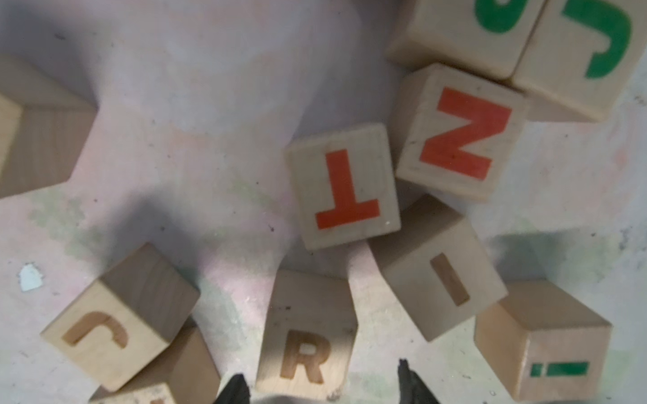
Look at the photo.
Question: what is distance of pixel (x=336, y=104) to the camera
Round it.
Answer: 11 cm

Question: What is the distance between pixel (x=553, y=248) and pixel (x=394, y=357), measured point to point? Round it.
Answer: 8 cm

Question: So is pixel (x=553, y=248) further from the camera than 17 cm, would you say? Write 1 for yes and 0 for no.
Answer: 0

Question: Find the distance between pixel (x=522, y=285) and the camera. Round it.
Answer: 13 cm

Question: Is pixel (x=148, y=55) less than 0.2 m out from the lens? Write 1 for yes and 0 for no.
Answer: 1

